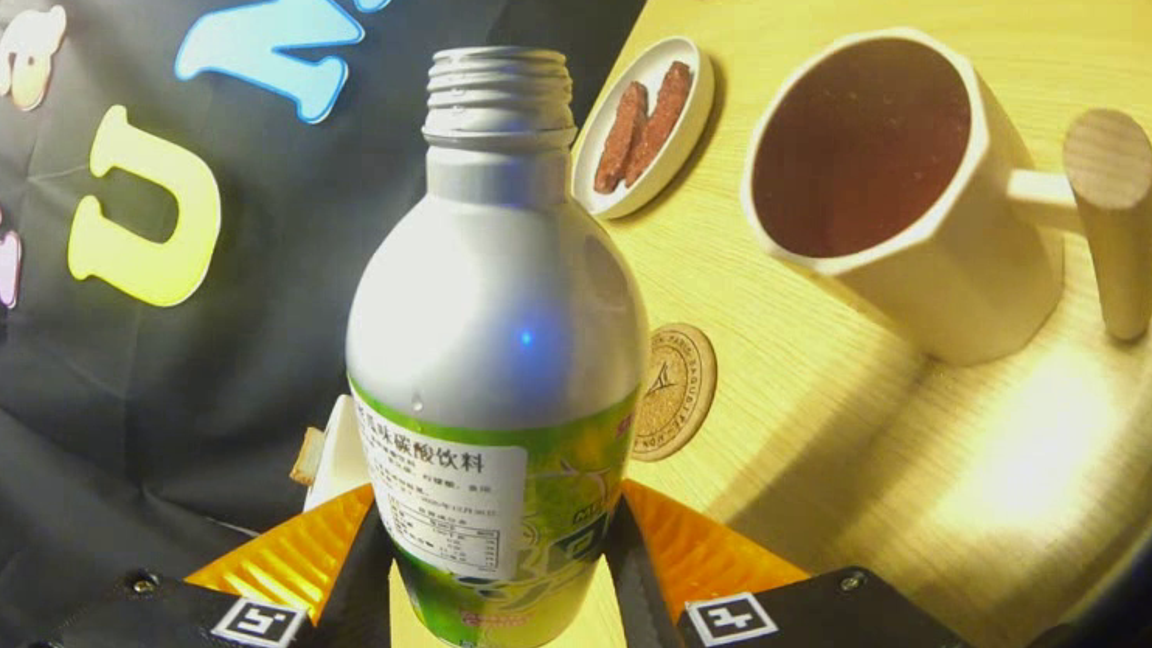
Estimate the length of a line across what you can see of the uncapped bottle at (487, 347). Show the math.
Real size ≈ 5.7 cm
Edges: (347, 328), (643, 370)
Size in the image = √((643 - 347)² + (370 - 328)²) = 299 px
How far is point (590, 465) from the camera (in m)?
0.095
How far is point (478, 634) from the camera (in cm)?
11.8
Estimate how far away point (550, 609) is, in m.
0.117
